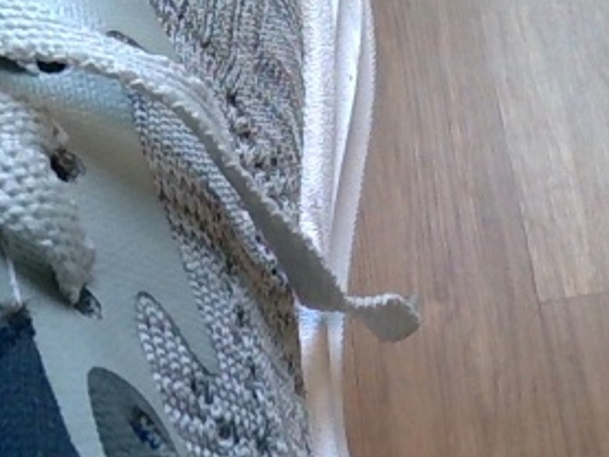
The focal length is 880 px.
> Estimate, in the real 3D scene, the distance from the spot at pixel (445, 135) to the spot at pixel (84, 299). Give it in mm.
539 mm
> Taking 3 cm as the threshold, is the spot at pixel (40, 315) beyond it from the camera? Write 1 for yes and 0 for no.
1
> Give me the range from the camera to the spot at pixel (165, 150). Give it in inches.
3.5 in
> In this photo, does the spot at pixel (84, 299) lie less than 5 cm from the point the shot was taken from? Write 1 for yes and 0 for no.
0
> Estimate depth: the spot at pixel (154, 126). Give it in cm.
8.9 cm
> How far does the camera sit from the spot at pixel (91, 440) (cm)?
6.2 cm
